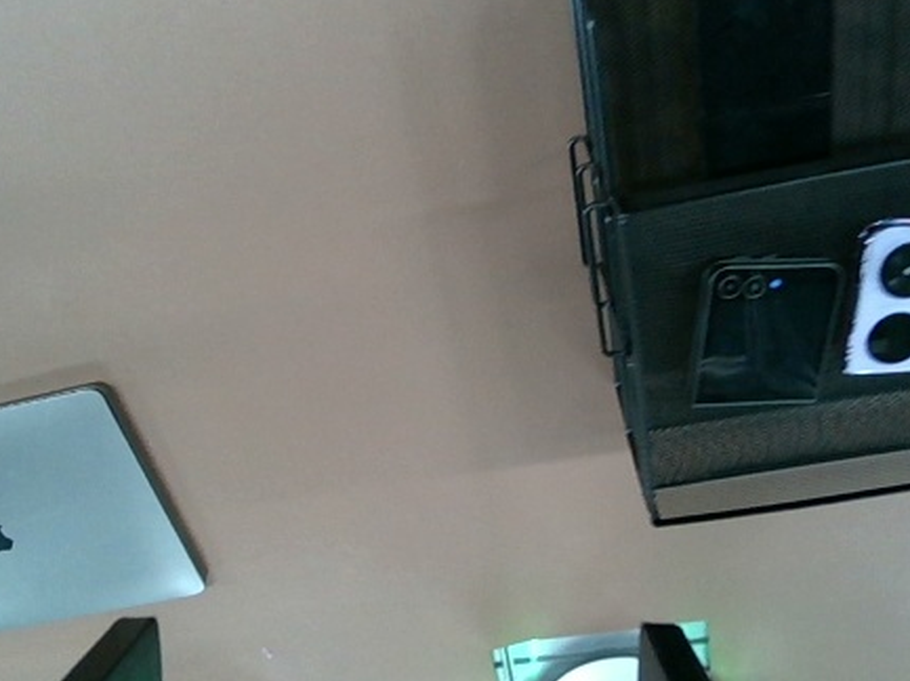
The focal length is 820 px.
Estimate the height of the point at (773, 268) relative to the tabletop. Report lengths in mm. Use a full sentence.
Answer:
Measured up from the tabletop, the point at (773, 268) is at 144 mm.
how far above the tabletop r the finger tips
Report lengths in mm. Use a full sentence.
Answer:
The fingertips are 412 mm off the tabletop.
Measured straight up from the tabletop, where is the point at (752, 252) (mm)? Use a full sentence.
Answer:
Relative to the tabletop, the height of the point at (752, 252) is 135 mm.
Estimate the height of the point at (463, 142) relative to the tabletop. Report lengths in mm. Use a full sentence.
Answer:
Measured up from the tabletop, the point at (463, 142) is at 0 mm.
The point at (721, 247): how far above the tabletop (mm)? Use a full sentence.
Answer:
Measured up from the tabletop, the point at (721, 247) is at 136 mm.
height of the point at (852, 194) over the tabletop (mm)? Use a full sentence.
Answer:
Measured up from the tabletop, the point at (852, 194) is at 135 mm.
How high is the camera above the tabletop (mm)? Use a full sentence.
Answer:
The camera is 530 mm above the tabletop.
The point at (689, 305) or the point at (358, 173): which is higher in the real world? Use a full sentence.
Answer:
Of the point at (689, 305) and the point at (358, 173), the point at (689, 305) is higher.
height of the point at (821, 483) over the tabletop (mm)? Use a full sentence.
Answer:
Relative to the tabletop, the height of the point at (821, 483) is 139 mm.
